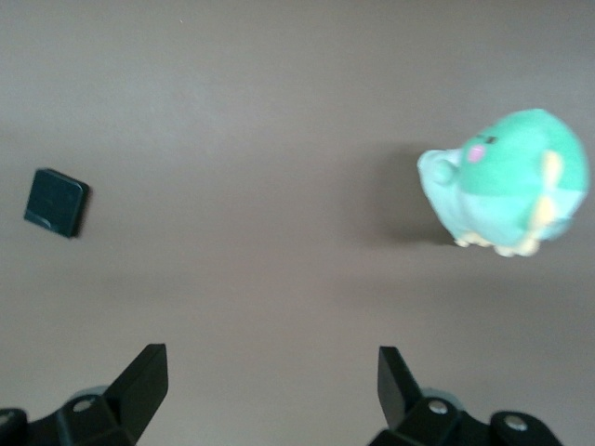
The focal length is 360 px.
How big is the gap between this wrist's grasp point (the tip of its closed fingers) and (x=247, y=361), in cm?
42.1

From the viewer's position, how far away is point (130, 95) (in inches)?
19.25

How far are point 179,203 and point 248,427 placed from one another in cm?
37.2

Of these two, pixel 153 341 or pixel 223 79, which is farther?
pixel 153 341

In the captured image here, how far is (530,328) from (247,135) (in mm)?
486

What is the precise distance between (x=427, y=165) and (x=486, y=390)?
1.170ft

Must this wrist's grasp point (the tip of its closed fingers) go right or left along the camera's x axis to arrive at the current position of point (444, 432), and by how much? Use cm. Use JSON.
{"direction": "right", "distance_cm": 4.9}

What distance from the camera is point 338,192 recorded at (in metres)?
0.495

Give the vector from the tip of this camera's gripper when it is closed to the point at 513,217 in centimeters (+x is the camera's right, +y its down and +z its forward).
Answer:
(20.4, -6.6, 15.9)

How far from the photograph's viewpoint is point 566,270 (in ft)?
1.626

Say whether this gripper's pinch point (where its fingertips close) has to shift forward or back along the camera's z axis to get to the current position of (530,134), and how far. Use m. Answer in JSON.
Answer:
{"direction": "forward", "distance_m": 0.148}

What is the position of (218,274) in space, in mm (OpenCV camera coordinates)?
(-119, 74, 528)

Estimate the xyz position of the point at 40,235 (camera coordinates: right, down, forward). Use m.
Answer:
(-0.389, 0.017, 0.534)

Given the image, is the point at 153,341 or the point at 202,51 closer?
the point at 202,51

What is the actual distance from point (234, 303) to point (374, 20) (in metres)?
0.430

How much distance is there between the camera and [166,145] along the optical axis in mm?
498

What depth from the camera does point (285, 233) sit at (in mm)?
510

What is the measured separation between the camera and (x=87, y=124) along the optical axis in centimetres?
50.0

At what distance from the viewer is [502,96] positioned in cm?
46.0

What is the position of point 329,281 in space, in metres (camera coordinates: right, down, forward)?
(0.043, 0.082, 0.519)

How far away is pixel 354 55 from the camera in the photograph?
1.517ft

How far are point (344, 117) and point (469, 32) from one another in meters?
0.186

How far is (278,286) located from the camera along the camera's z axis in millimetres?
525

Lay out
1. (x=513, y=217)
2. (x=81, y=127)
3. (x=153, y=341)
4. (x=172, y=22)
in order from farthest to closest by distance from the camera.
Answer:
1. (x=153, y=341)
2. (x=81, y=127)
3. (x=172, y=22)
4. (x=513, y=217)

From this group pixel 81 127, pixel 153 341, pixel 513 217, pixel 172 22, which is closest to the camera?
pixel 513 217

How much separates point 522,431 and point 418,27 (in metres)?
0.479

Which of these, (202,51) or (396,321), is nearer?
(202,51)
